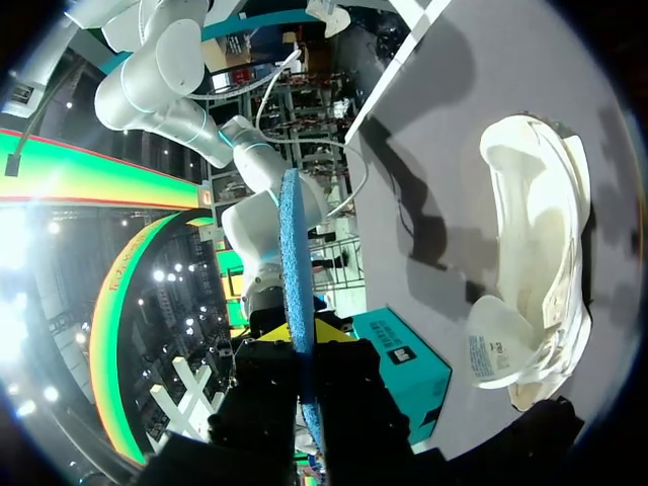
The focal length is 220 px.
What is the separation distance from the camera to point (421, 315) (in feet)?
1.439

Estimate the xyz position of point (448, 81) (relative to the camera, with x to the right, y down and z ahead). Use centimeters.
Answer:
(19.6, -24.0, 20.5)

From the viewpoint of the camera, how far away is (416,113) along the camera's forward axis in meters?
0.318

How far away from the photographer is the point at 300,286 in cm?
7.9

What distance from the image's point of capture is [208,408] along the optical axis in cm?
378.6

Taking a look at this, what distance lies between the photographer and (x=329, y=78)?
7.089ft

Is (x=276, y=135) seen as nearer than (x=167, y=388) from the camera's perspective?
Yes

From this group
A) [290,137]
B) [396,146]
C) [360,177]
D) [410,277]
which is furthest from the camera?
[290,137]

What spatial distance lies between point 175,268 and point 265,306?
242.64 inches

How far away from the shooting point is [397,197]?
489 mm

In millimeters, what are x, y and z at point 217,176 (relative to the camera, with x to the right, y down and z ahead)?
(-1066, -704, 2050)

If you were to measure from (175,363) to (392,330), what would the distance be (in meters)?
5.542

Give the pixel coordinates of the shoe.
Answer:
(537, 263)

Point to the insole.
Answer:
(295,254)

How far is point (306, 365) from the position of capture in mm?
76

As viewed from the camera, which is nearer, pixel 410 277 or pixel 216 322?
pixel 410 277

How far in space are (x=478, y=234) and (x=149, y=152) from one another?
21.572 ft

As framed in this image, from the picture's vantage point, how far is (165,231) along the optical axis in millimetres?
4254

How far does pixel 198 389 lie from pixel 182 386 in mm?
603
